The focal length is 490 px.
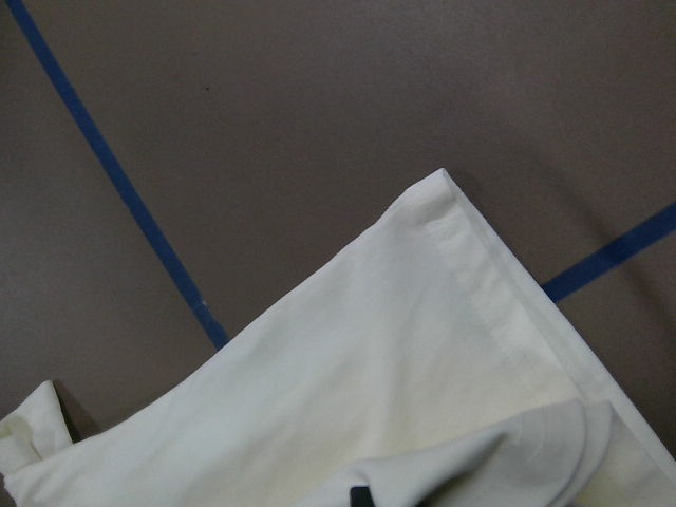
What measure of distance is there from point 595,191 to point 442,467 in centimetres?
13.4

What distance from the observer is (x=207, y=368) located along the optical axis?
0.264 meters

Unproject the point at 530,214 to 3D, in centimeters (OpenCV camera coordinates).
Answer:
(8.7, -1.7, 22.1)

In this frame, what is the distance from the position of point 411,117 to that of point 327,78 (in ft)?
0.157

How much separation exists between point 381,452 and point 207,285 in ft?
0.408

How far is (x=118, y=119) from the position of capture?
0.280 metres

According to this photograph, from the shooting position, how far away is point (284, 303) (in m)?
0.250

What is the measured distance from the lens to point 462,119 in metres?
0.229

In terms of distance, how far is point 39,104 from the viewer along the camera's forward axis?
0.294 metres

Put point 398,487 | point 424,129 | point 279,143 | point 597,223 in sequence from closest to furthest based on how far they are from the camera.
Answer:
point 398,487
point 597,223
point 424,129
point 279,143

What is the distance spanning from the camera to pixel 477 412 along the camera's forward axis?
221 millimetres

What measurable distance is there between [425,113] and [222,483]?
21.3 centimetres

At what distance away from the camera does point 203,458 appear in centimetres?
25.7

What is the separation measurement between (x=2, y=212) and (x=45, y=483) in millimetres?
167

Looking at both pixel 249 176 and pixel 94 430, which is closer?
pixel 249 176

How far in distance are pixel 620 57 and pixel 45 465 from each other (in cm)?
37.4

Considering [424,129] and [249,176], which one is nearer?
[424,129]

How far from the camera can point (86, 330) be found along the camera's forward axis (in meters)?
0.288

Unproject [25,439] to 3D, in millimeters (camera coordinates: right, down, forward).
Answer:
(-190, 114, 295)

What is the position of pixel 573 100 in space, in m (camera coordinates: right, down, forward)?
(0.104, -0.067, 0.217)

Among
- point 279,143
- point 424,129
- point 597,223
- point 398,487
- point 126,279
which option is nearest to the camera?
point 398,487

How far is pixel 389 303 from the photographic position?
233 mm

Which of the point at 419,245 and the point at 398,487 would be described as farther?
the point at 419,245
